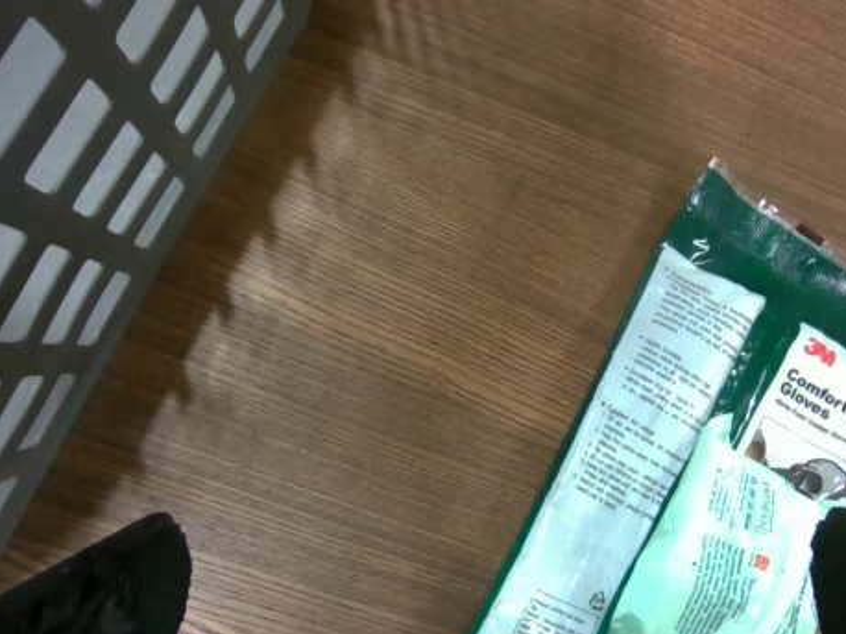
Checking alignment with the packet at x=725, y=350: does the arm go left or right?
right
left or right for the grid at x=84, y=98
left
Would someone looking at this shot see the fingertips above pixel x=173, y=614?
yes
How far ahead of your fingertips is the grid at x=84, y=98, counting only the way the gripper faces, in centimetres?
approximately 7.3 cm
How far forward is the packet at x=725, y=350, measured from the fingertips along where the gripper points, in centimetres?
approximately 16.4 cm
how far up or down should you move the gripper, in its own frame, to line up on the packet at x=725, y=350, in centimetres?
down by 5.0 cm
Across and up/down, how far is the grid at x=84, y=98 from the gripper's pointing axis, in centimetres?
left by 9.4 cm and up by 6.1 cm
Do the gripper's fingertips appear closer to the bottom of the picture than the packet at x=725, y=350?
yes
